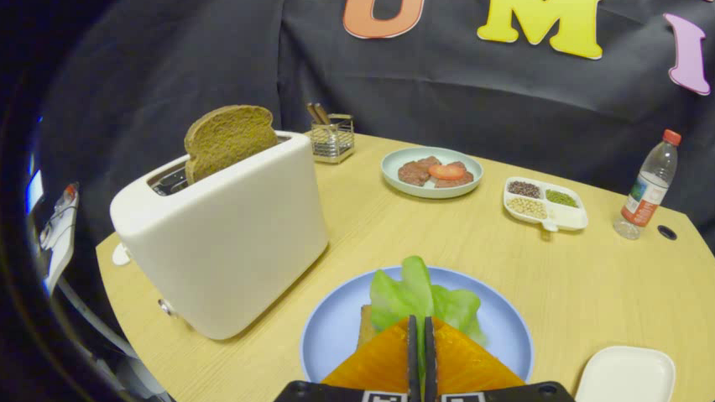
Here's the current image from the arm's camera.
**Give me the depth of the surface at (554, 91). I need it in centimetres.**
52.6cm or so.

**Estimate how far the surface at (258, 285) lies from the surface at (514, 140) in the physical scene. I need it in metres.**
It's about 0.749m.

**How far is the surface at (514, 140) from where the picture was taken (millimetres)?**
About 663mm from the camera.

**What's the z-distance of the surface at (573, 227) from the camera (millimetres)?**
Roughly 339mm from the viewpoint.

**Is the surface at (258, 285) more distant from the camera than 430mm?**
Nope.

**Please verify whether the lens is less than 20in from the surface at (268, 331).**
Yep.

